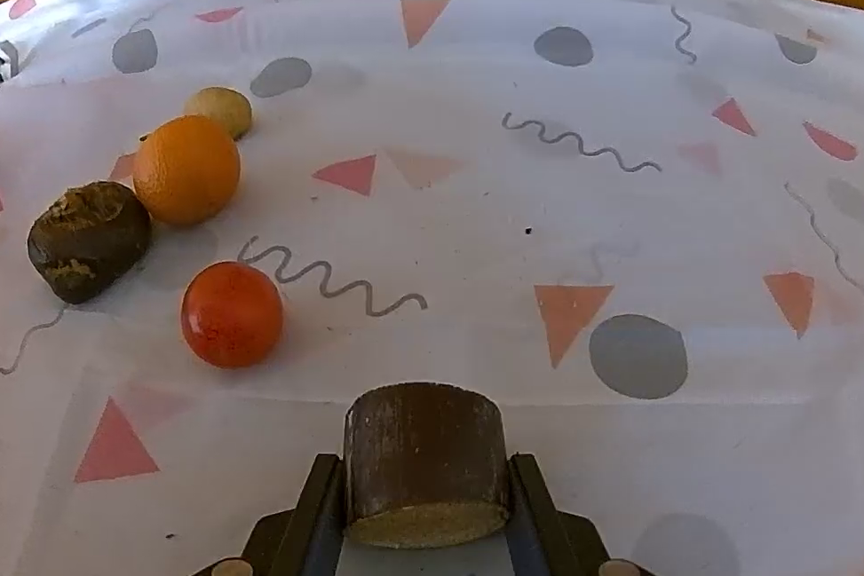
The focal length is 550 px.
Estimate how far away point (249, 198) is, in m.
0.190
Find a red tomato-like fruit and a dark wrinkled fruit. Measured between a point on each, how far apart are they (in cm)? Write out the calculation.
Red tomato-like fruit: pixel (230, 315), depth ~ 13.4 cm
Dark wrinkled fruit: pixel (91, 235), depth ~ 15.2 cm
Offset across the image ~ 6.3 cm
Depth offset = 15.2 - 13.4 = 1.8 cm
Straight-line distance = sqrt(offset across the image**2 + depth offset**2) = sqrt(6.3**2 + 1.8**2) = 6.6 cm
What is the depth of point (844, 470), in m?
0.120
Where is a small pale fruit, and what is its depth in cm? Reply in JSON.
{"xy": [220, 103], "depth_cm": 20.1}
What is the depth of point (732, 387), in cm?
13.9
